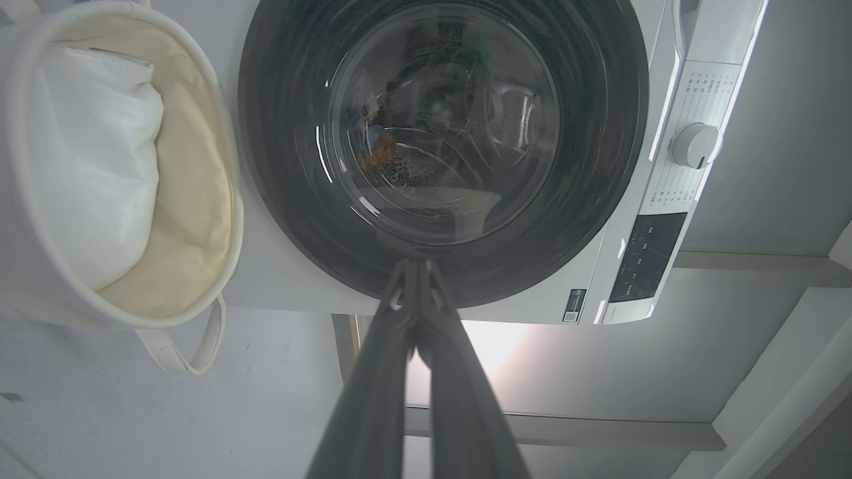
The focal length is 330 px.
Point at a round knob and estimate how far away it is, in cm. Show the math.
Pixel: (695, 145)
Endpoints: (689, 166), (700, 123)
Size in the image = sqrt((700 - 689)^2 + (166 - 123)^2) = 44 px
Real size: about 4.8 cm
Distance from the camera = focal length * real size / size in the image = 330 * 4.8 / 44 = 36.0 cm
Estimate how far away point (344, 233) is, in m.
0.474
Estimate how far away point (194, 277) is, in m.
0.376
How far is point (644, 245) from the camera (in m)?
0.445
